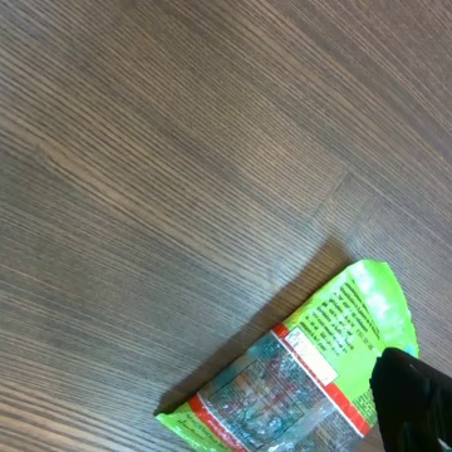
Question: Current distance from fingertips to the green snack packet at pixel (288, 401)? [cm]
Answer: I estimate 21 cm.

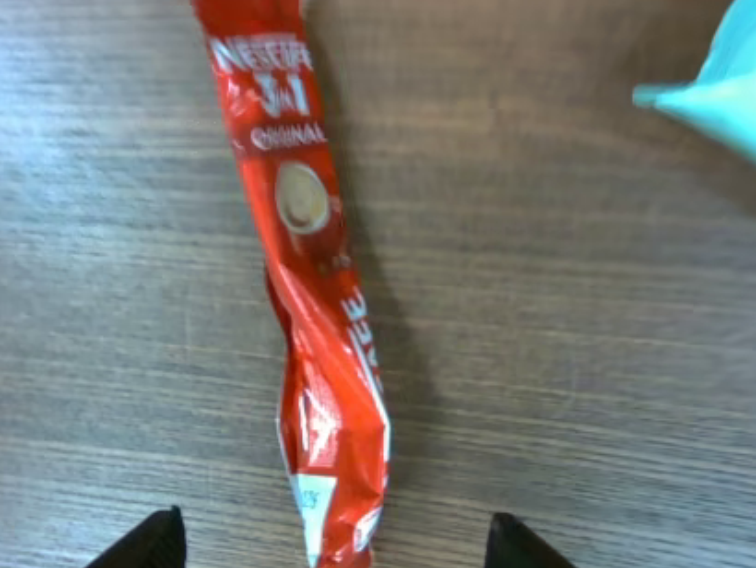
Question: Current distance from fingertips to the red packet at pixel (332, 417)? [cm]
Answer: I estimate 4 cm.

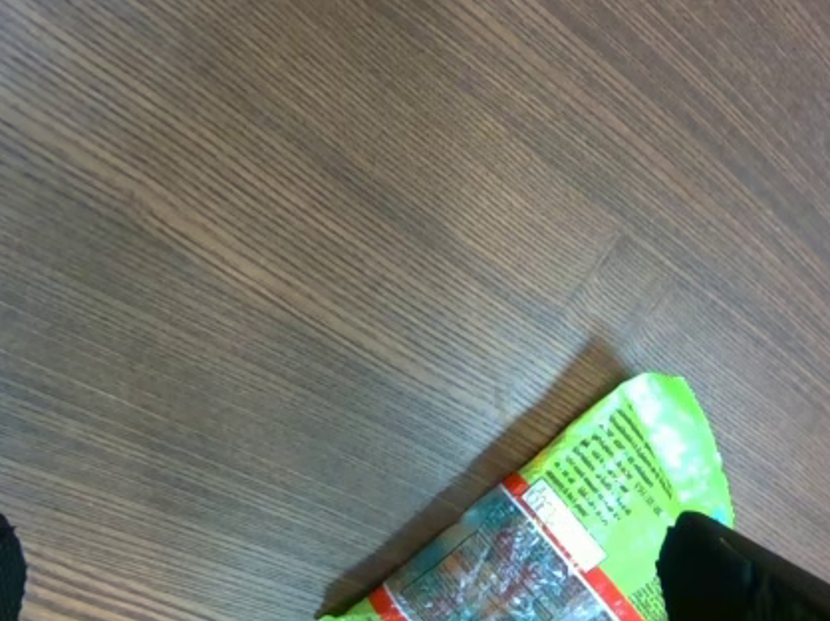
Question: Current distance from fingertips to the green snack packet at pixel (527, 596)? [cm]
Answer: I estimate 21 cm.

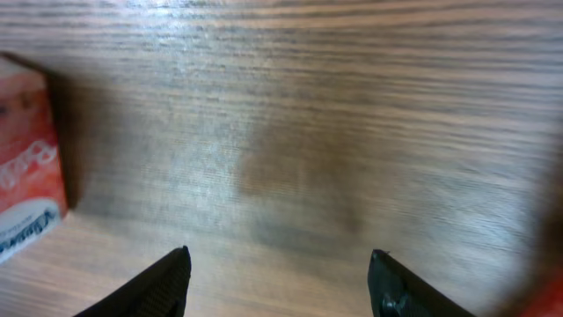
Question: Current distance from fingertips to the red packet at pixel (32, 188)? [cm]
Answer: I estimate 10 cm.

